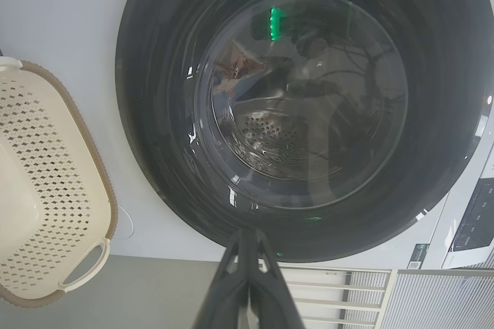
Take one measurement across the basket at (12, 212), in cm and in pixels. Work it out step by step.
Real span: about 27.2 cm
Opposite edges: (12, 58), (12, 303)
Span in the image = 303 - 58 = 245 px
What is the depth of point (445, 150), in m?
0.310
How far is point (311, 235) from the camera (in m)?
0.414
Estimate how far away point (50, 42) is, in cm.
33.7
